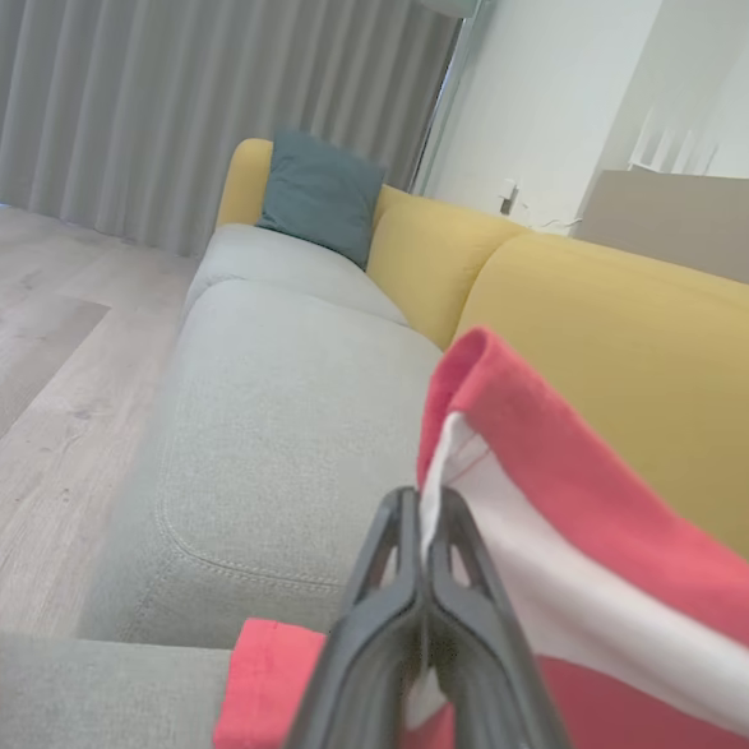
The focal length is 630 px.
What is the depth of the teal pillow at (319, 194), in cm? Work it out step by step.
True size ≈ 43.7 cm
Edges: (269, 174), (373, 216)
Apparent size = sqrt((373 - 269)^2 + (216 - 174)^2) = 112 px
Depth = focal length * true size / apparent size = 630 * 43.7 / 112 = 245.8 cm
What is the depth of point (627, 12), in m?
1.733
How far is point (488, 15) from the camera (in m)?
2.883
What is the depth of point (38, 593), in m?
0.820
